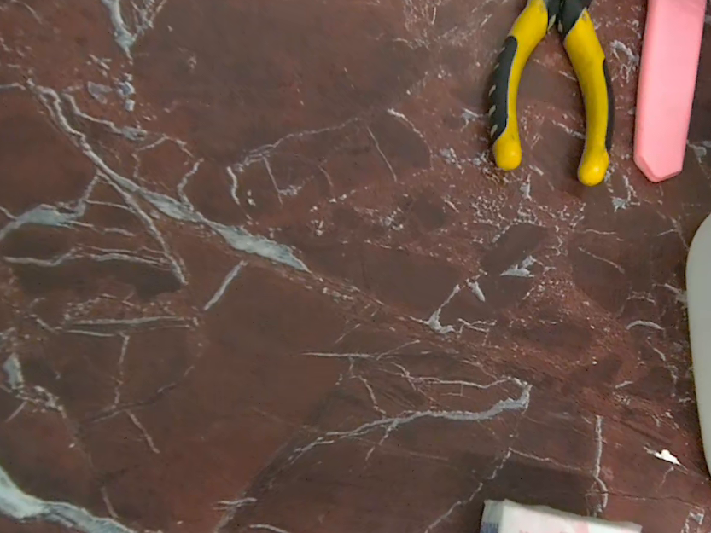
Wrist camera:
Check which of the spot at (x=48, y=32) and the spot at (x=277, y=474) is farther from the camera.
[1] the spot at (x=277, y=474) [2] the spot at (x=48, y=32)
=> 2
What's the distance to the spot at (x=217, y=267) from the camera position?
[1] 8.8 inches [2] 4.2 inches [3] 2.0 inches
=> 1
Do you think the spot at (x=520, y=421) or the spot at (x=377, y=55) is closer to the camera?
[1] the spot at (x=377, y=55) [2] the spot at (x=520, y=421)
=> 2
